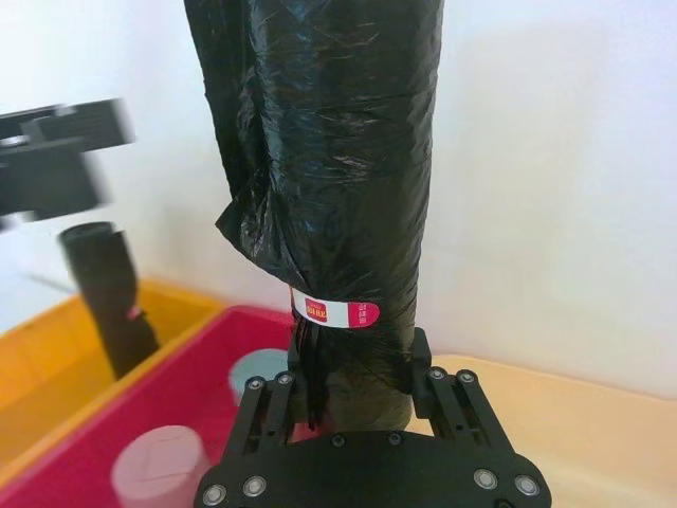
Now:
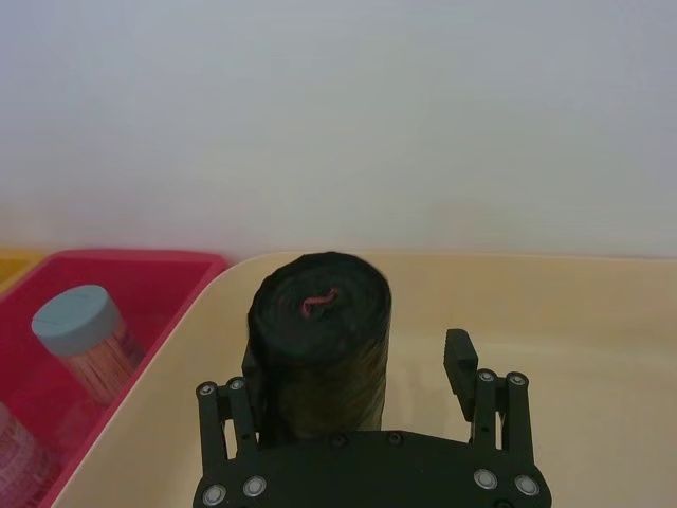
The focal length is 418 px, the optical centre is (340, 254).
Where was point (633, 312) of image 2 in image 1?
out of view
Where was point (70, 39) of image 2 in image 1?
hidden
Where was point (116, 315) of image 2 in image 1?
hidden
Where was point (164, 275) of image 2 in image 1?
hidden
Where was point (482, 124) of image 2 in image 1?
out of view
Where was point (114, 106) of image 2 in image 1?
hidden
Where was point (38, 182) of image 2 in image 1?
hidden
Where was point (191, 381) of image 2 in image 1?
hidden
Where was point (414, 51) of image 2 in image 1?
out of view
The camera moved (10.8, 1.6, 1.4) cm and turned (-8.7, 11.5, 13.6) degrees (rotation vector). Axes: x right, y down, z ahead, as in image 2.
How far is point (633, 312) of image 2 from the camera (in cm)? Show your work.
In image 1: out of view, so can't triangulate
Estimated depth ≈ 25.8 cm
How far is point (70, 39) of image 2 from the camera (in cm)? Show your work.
In image 1: hidden, so can't triangulate
Estimated depth ≈ 27.9 cm
